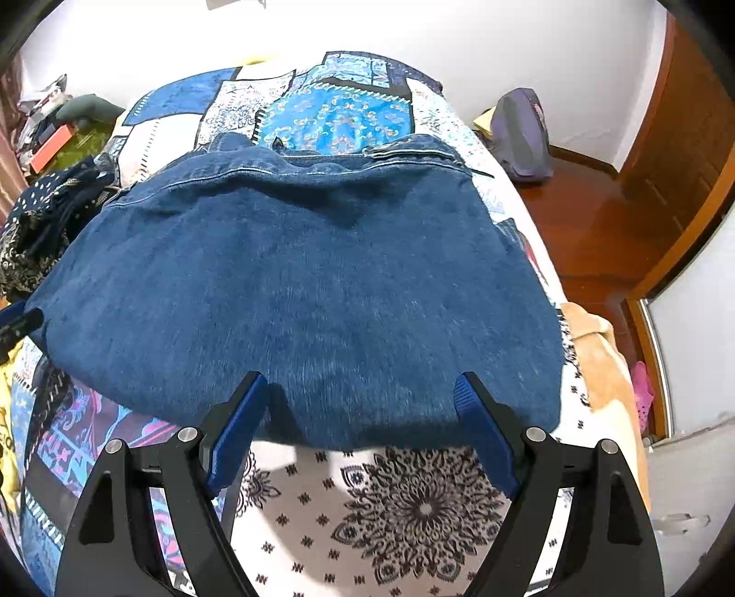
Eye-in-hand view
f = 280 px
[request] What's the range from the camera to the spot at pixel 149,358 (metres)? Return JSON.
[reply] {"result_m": 0.133}
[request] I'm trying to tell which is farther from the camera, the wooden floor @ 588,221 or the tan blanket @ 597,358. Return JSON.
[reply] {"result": "wooden floor"}
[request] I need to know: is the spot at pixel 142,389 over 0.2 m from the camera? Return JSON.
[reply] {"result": false}
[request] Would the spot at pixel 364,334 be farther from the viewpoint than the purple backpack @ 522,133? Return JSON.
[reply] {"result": false}
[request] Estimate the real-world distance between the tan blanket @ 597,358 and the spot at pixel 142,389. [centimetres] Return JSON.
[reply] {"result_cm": 32.1}
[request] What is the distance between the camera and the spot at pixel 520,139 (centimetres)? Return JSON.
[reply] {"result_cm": 92.7}
